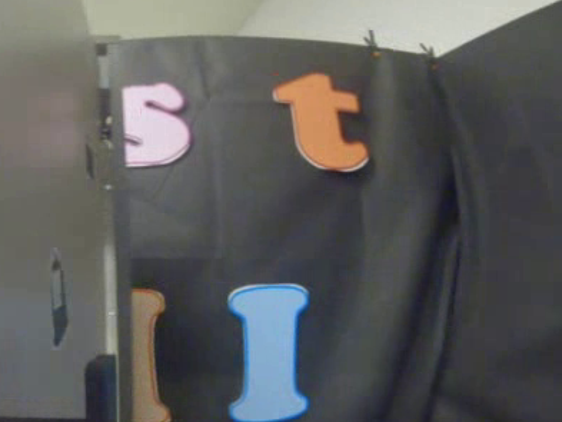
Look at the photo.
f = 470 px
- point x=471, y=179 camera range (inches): 40
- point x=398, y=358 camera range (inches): 36
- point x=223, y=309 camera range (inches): 34
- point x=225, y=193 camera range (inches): 36
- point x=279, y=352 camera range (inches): 34
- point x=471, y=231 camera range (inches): 39
